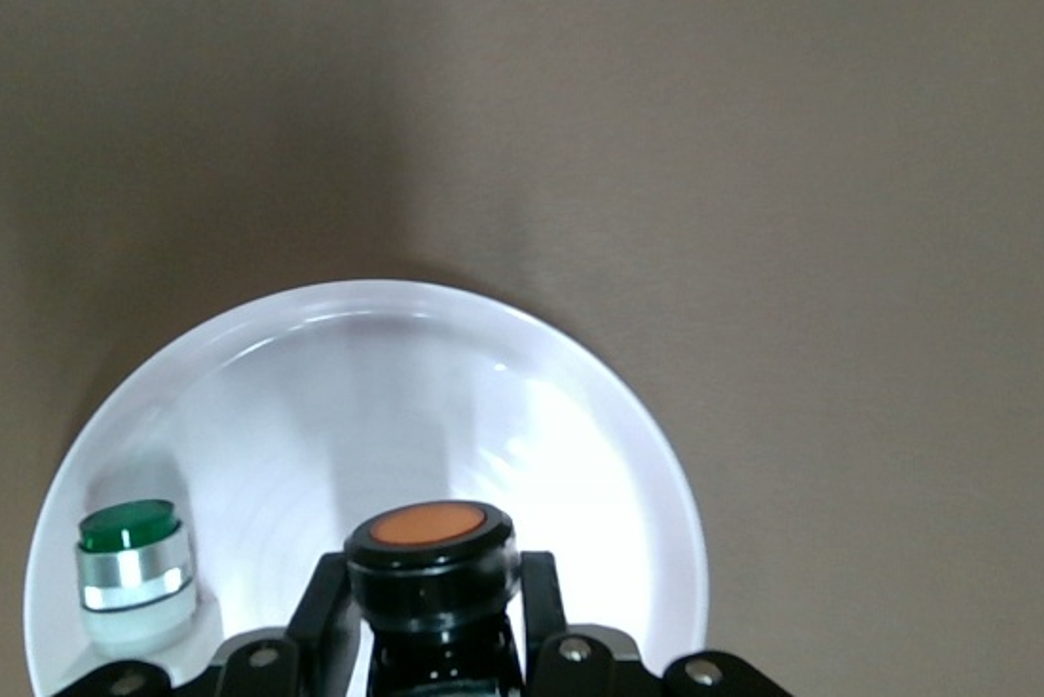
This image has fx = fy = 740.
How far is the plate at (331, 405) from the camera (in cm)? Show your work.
Actual size ≈ 16.6 cm
Edge pixels: (47, 496), (681, 468)
Apparent size = √((681 − 47)² + (496 − 468)²) = 635 px
Distance = focal length × actual size ÷ apparent size = 740 × 16.6 ÷ 635 = 19.3 cm
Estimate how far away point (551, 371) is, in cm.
20.3
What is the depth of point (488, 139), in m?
0.207
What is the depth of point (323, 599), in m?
0.138
